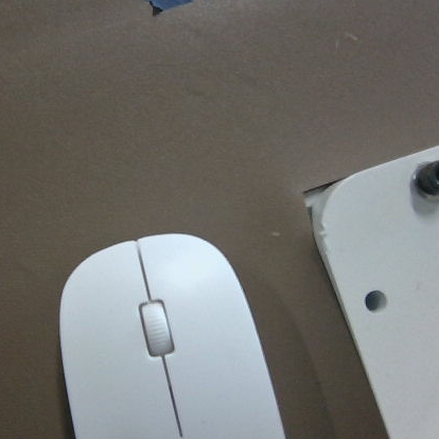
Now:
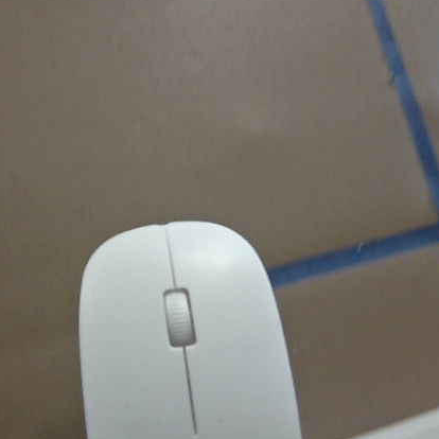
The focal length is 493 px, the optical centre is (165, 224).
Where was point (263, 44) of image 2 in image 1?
out of view
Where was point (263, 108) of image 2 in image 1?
out of view
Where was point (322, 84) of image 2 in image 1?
out of view
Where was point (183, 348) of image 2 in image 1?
moved
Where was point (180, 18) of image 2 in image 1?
out of view
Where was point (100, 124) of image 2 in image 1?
out of view
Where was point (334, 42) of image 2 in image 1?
out of view
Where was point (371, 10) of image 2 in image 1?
out of view
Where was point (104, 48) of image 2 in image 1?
out of view
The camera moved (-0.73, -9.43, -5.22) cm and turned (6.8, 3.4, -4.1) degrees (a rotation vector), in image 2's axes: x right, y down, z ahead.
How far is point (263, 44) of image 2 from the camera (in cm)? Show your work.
In image 1: out of view, so can't triangulate
Depth: about 26.2 cm
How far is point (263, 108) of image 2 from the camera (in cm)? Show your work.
In image 1: out of view, so can't triangulate
Depth: about 25.4 cm
